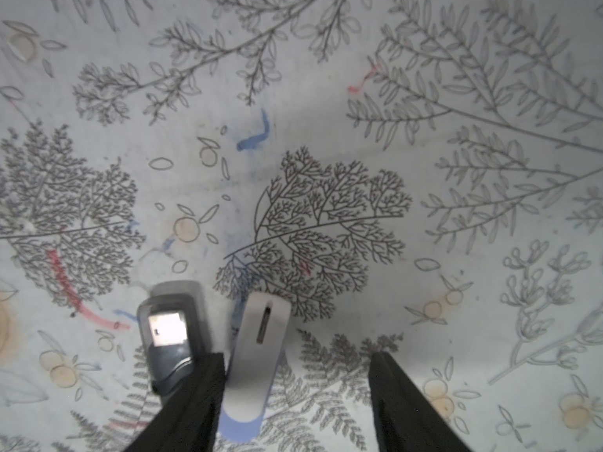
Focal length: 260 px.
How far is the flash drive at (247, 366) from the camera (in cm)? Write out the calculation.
Actual size ≈ 1.7 cm
Edge pixels: (230, 362), (274, 373)
Size in pixels = √((274 − 230)² + (373 − 362)²) = 45 px
Depth = focal length × actual size / size in pixels = 260 × 1.7 / 45 = 9.8 cm
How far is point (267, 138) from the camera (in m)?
0.088
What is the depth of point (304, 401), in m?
0.110
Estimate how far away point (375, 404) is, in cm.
9.2
